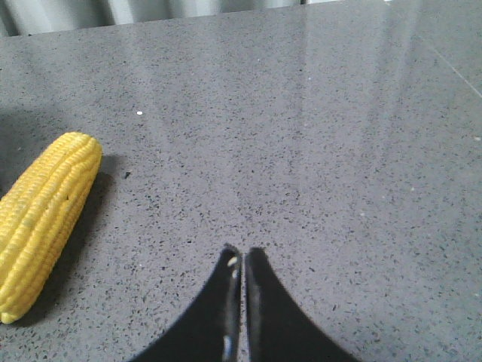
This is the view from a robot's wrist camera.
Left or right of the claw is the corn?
left
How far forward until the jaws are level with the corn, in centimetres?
12.5 cm
